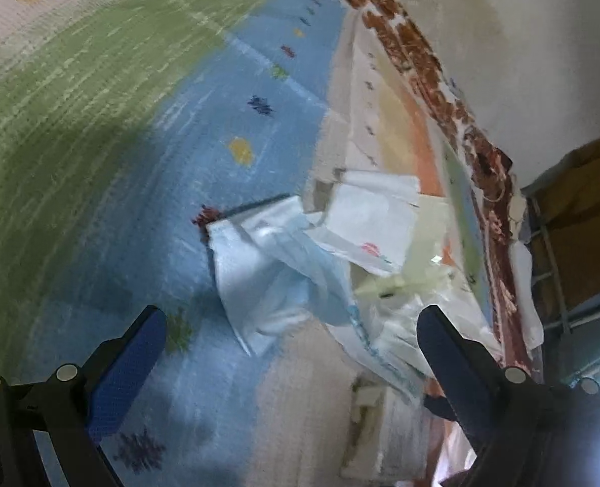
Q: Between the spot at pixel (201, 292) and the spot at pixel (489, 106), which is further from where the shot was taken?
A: the spot at pixel (489, 106)
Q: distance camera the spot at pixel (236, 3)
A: approx. 24.8cm
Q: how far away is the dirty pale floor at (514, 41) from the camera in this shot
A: approx. 68.6cm
